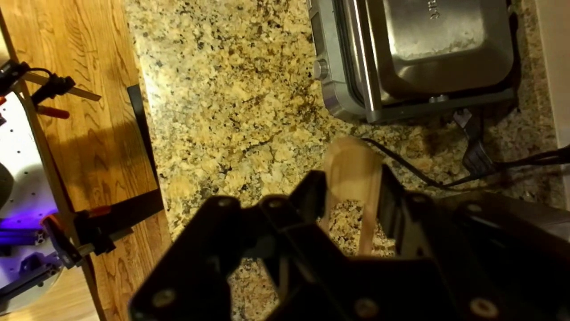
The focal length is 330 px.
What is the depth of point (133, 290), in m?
1.478
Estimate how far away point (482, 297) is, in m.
0.072
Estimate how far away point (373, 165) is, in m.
0.151
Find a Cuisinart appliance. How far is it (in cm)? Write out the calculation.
Pixel: (414, 60)
Opposite edges: (315, 61), (513, 61)
Size in pixels = 513 - 315 = 198 px
Physical size ≈ 28.5 cm
Distance from the camera = focal length * physical size / size in pixels = 330 * 28.5 / 198 = 47.5 cm
